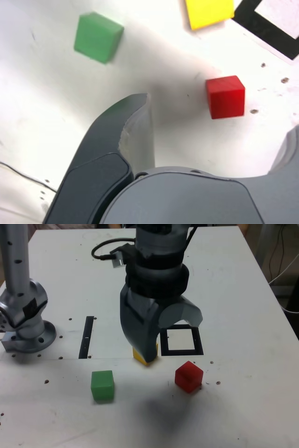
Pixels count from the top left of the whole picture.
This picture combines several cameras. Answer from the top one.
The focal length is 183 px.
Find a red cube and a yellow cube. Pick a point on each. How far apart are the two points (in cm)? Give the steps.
Red cube: at (225, 97), depth ≈ 21.8 cm
Yellow cube: at (209, 13), depth ≈ 17.2 cm
Gap across the image ≈ 8.4 cm
Depth gap = 21.8 - 17.2 = 4.6 cm
Distance = √(gap across the image² + depth gap²) = √(8.4² + 4.6²) = 9.6 cm
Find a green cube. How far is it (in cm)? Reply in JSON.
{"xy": [98, 37], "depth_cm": 19.6}
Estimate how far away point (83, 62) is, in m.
0.258
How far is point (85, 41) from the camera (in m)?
0.200
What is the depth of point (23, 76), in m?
0.282
